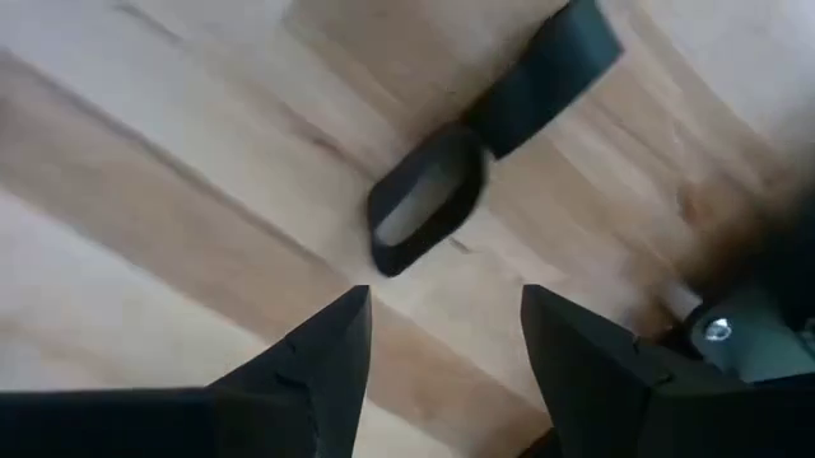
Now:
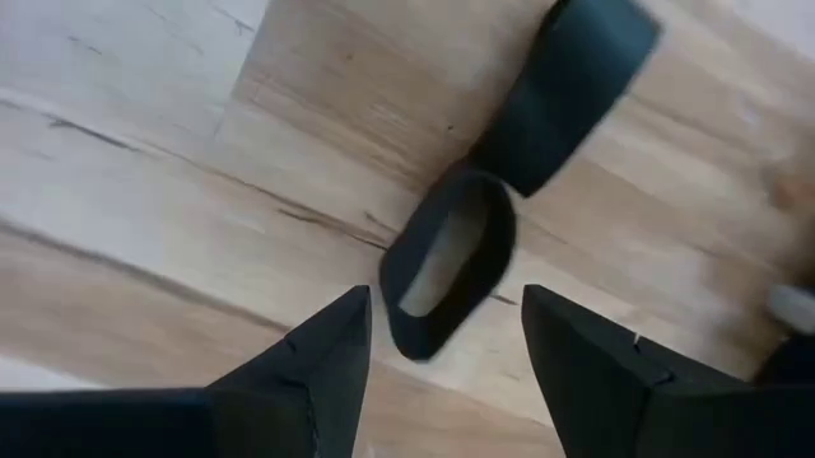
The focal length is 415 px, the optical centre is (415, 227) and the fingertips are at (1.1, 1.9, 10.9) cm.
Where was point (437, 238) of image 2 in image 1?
[418, 181]
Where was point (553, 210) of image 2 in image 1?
[512, 177]
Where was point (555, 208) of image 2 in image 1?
[514, 175]
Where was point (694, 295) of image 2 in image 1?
[611, 277]
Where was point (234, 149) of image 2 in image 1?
[272, 68]
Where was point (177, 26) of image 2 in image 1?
out of view
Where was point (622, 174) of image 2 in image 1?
[571, 160]
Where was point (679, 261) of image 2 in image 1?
[604, 246]
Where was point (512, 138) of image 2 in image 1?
[496, 111]
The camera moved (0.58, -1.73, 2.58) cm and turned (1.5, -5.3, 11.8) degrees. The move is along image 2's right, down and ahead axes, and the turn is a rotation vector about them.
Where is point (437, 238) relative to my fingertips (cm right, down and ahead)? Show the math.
Match in image 1: (418, 181)
Lens distortion: small
With the camera's turn undone = (418, 181) rotated by (-1.5, 5.3, -11.8) degrees = (448, 188)
Disparity in y = 188 - 238 = -50 px
Pixels from centre = 188 - 227 = -39 px
Depth = (focal length * move down - pixels from centre * move ahead) / disparity = (415 * (-1.73) - (-39) * 2.58) / (-50) = (-717.95 - (-100.62)) / (-50) = -617.33 / (-50) = 12.3 cm
Right of the camera = (x - centre x) * depth / focal length = (437 - 415) * 12.3 / 415 = 0.7 cm
Down from the camera = (y - centre y) * depth / focal length = (238 - 227) * 12.3 / 415 = 0.3 cm
Offset = (right, down, depth) - fingertips = (0.7, 0.3, 12.3) - (1.1, 1.9, 10.9) = (-0.4, -1.6, 1.4) cm
Is that point where the fingertips would close? no
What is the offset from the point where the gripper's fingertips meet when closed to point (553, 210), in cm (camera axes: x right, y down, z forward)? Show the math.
Match in image 1: (512, 177)
Lens distortion: small
With the camera's turn undone = (512, 177) rotated by (-1.5, 5.3, -11.8) degrees = (541, 164)
Disparity in y = 164 - 210 = -46 px
Pixels from centre = 164 - 227 = -63 px
Depth = (focal length * move down - pixels from centre * move ahead) / disparity = (415 * (-1.73) - (-63) * 2.58) / (-46) = (-717.95 - (-162.54)) / (-46) = -555.41 / (-46) = 12.1 cm
Right of the camera = (x - centre x) * depth / focal length = (553 - 415) * 12.1 / 415 = 4.0 cm
Down from the camera = (y - centre y) * depth / focal length = (210 - 227) * 12.1 / 415 = -0.5 cm
Offset = (right, down, depth) - fingertips = (4.0, -0.5, 12.1) - (1.1, 1.9, 10.9) = (2.9, -2.4, 1.2) cm
Is that point where the fingertips would close? no
